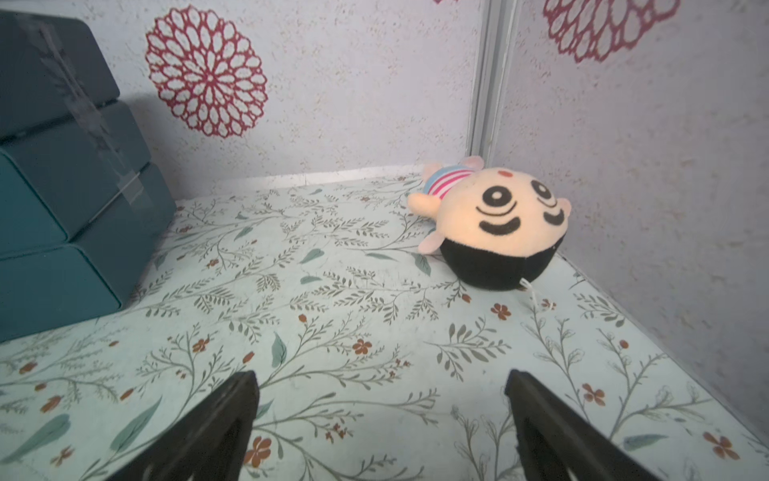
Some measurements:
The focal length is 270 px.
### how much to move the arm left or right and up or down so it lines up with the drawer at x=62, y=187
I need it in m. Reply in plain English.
Along its own axes, the gripper should go toward the drawer at x=62, y=187 by 0.262 meters left and 0.023 meters up.

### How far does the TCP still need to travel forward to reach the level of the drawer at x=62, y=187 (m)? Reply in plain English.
Depth-wise, along the approach, the drawer at x=62, y=187 lies in front of the fingers by 0.147 meters.

